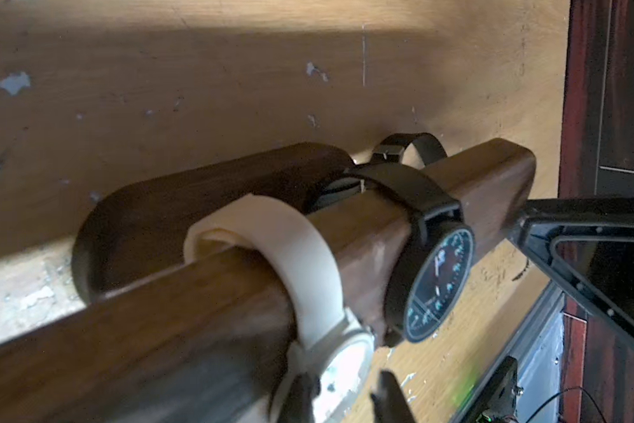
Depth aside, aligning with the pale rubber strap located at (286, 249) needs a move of 1.1 centimetres to the left and 2.8 centimetres up.
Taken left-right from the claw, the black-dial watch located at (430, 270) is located 2.8 centimetres to the right.
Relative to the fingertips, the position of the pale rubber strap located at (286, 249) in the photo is higher.
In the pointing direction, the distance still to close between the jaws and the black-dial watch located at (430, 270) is 3.8 centimetres.
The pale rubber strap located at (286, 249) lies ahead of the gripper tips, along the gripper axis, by 1.2 centimetres.
